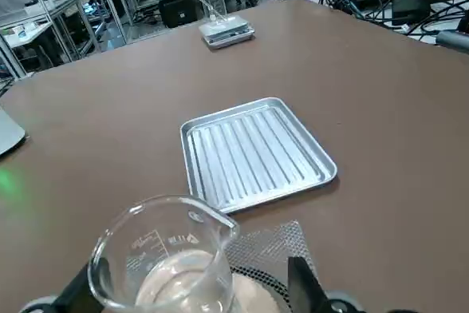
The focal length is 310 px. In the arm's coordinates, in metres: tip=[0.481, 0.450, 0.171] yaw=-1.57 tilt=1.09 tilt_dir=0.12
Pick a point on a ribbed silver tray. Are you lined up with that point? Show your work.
Ribbed silver tray: at (250, 153)
Where the gripper would land if lowered vertically: (200, 258)
Error right in the image ≈ 0.025 m
Error up in the image ≈ 0.296 m
Image right, in the arm's axes = (cos(yaw), sin(yaw)) = (cos(-1.57), sin(-1.57)) = (0.001, -1.000)
Image up, in the arm's axes = (-sin(yaw), cos(yaw)) = (1.000, 0.001)
Move = error right · image right + error up · image up = 0.025 · (0.001, -1.000) + 0.296 · (1.000, 0.001) = (0.296, -0.025) m
New position = tip + move = (0.481, 0.450) + (0.296, -0.025) = (0.777, 0.425) m
Distance to move = √(0.296² + (-0.025)²) = 0.297 m
Lined up (within 0.02 m)? 0.297 ≥ 0.02, so no
